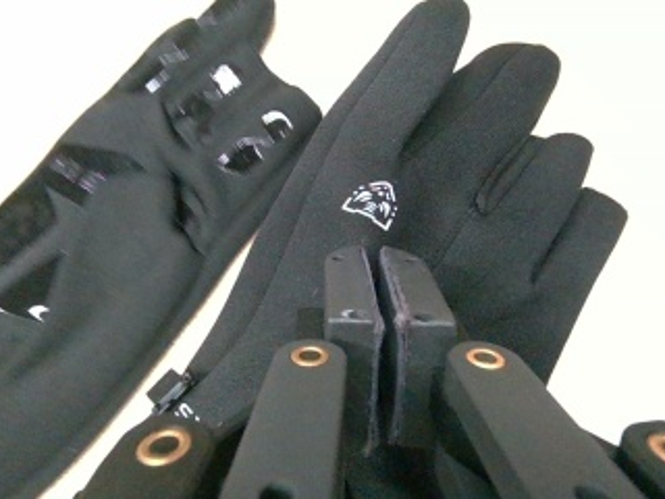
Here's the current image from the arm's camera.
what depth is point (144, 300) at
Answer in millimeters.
147 mm
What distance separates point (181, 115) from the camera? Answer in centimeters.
17.3 cm
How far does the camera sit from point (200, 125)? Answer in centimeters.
17.1 cm
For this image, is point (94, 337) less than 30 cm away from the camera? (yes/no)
Yes
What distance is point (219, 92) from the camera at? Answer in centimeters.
17.6 cm
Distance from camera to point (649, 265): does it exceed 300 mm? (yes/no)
No
